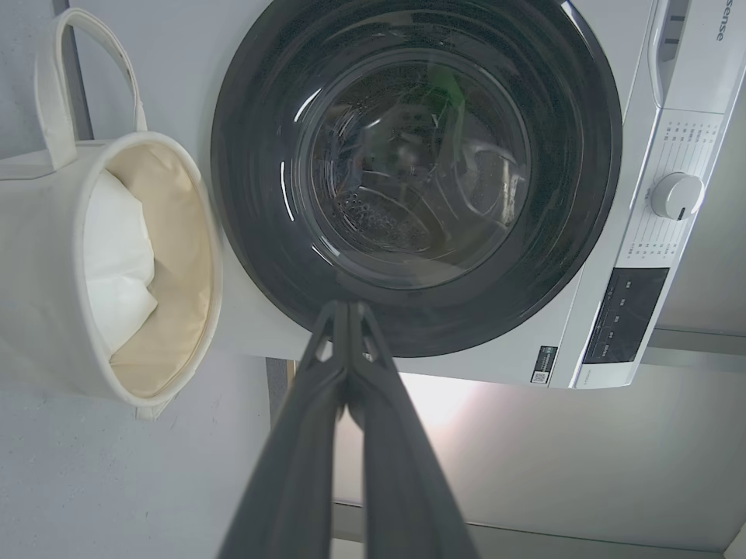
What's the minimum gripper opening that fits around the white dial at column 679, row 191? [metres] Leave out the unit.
0.055
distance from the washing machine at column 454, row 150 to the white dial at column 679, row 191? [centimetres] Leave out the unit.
26.6
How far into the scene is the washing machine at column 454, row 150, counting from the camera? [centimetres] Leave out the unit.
48.8
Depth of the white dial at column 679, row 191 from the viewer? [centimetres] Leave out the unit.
43.7
